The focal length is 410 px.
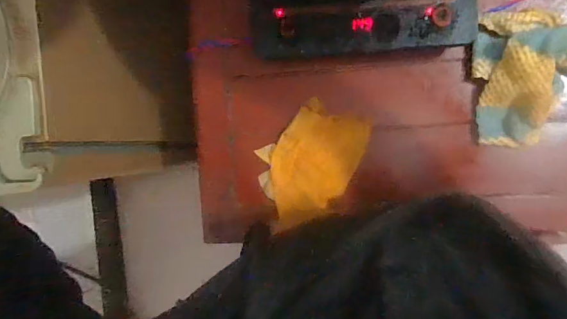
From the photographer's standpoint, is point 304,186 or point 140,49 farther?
point 140,49

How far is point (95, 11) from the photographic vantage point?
0.57 m

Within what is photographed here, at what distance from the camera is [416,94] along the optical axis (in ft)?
1.89

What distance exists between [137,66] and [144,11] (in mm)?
79

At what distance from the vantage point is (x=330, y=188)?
572 mm

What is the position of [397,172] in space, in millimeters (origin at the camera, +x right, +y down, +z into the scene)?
(169, 19, 602)

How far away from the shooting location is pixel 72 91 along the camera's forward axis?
528 mm

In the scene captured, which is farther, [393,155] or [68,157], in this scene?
[393,155]

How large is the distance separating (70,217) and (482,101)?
0.56 m

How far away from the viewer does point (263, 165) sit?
1.941 feet

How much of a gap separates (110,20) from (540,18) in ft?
1.86

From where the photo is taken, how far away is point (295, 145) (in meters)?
0.57

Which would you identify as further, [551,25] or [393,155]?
[393,155]

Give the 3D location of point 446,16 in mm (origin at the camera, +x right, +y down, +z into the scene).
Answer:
(202, -177, 502)

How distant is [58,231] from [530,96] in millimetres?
612

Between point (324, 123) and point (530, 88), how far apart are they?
0.26 m

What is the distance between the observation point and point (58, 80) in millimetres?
507

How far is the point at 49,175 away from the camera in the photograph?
51.2 cm

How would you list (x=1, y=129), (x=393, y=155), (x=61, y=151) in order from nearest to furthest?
(x=1, y=129) → (x=61, y=151) → (x=393, y=155)

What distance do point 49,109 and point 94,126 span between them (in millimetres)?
71

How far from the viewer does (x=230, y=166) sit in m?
0.58

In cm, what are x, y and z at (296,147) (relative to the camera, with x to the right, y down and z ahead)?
(1.9, -1.6, 57.3)

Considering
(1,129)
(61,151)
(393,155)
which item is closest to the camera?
(1,129)
